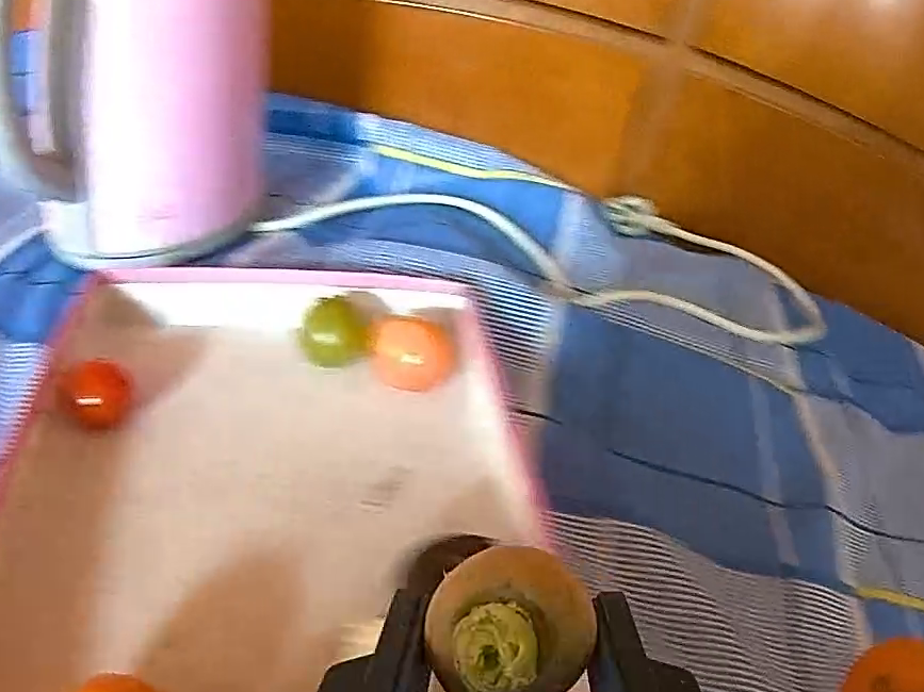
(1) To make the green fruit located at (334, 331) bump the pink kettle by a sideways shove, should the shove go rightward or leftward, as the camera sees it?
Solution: Leftward.
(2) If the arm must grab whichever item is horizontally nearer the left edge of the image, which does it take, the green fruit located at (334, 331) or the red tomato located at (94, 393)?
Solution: The red tomato.
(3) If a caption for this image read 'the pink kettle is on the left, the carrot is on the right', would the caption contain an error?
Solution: No.
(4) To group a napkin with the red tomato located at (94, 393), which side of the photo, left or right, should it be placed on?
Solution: Left.
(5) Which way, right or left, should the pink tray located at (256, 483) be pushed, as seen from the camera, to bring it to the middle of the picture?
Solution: Right.
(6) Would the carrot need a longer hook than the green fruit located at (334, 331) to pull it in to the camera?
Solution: No.
